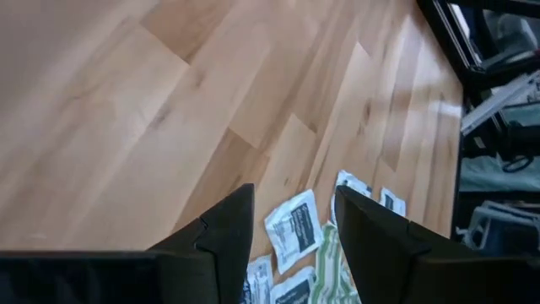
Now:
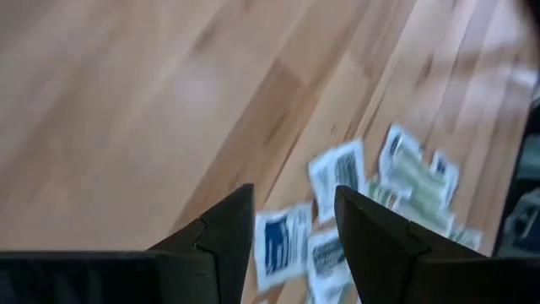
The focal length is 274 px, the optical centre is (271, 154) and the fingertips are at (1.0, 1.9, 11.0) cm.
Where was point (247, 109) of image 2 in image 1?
[203, 176]
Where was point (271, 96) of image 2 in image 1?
[225, 162]
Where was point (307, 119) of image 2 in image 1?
[260, 178]
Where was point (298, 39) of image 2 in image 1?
[246, 108]
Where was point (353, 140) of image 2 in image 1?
[304, 192]
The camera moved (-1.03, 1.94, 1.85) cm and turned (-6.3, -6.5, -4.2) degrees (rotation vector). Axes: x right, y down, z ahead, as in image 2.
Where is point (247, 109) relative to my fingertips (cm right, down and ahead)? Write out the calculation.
In image 1: (203, 176)
Lens distortion: small
Without the rotation = (203, 176) rotated by (6.3, 6.5, 4.2) degrees = (235, 142)
Disparity in y = 142 − 109 = 33 px
Pixels from centre = 142 − 154 = -12 px
Depth = (focal length × move down − pixels from centre × move ahead) / disparity = (274 × 1.94 − (-12) × 1.85) / 33 = (531.56 − (-22.2)) / 33 = 553.76 / 33 = 16.8 cm
Right of the camera = (x − centre x) × depth / focal length = (247 − 271) × 16.8 / 274 = -1.5 cm
Down from the camera = (y − centre y) × depth / focal length = (109 − 154) × 16.8 / 274 = -2.8 cm
Offset = (right, down, depth) − fingertips = (-1.5, -2.8, 16.8) − (1.0, 1.9, 11.0) = (-2.5, -4.7, 5.8) cm
If I closed now, would that point be between the fingertips? no
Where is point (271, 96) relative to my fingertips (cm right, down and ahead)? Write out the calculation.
In image 1: (225, 162)
Lens distortion: small
Without the rotation = (225, 162) rotated by (6.3, 6.5, 4.2) degrees = (257, 130)
Disparity in y = 130 − 96 = 34 px
Pixels from centre = 130 − 154 = -24 px
Depth = (focal length × move down − pixels from centre × move ahead) / disparity = (274 × 1.94 − (-24) × 1.85) / 34 = (531.56 − (-44.4)) / 34 = 575.96 / 34 = 16.9 cm
Right of the camera = (x − centre x) × depth / focal length = (271 − 271) × 16.9 / 274 = 0.0 cm
Down from the camera = (y − centre y) × depth / focal length = (96 − 154) × 16.9 / 274 = -3.6 cm
Offset = (right, down, depth) − fingertips = (0.0, -3.6, 16.9) − (1.0, 1.9, 11.0) = (-1.0, -5.5, 5.9) cm
If I closed now, would that point be between the fingertips? no
